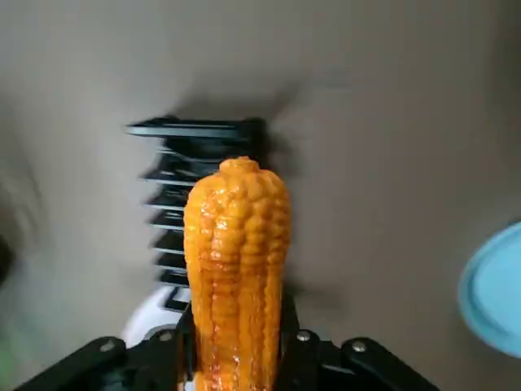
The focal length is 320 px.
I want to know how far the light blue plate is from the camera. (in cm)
35.5
